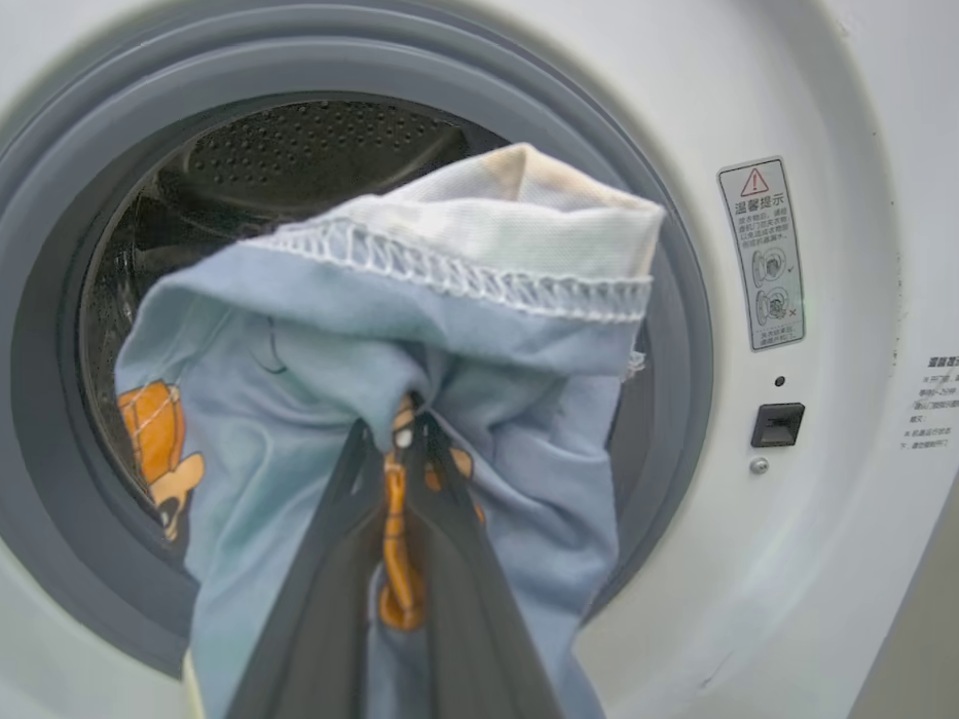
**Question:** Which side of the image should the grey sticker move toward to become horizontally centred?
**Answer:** Left.

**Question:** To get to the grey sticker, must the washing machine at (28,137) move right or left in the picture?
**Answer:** Right.

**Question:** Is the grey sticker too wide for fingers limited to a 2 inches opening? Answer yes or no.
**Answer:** No.

